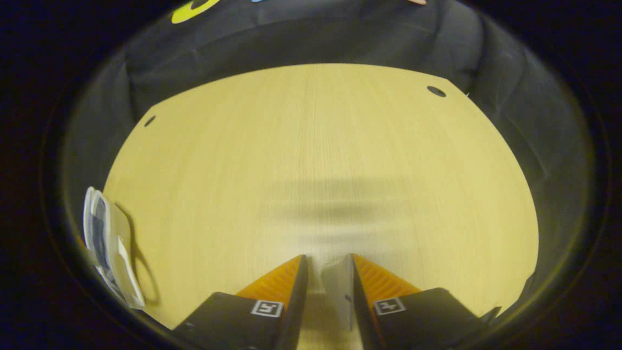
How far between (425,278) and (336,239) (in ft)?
0.356

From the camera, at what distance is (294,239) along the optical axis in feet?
0.497

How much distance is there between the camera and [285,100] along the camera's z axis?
0.267 meters

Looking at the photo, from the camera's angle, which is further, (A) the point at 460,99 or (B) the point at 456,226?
(A) the point at 460,99

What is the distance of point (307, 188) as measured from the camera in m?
0.179

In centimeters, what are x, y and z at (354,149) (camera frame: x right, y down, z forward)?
(5.2, -3.4, 20.3)

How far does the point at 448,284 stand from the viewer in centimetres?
10.5

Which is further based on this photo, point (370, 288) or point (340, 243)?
point (340, 243)

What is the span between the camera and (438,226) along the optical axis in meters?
0.144

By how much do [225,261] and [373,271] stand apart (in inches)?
5.52

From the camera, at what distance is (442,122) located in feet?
0.758

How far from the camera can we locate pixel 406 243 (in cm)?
14.0

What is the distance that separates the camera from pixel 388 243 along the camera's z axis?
0.142m

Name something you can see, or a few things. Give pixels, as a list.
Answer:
- suitcase (107, 243)

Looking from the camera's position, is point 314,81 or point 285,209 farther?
point 314,81

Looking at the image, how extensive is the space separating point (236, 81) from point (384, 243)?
45.5 cm

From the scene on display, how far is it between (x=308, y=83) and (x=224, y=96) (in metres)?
0.176

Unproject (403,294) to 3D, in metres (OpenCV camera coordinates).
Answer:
(0.050, 0.075, 0.064)
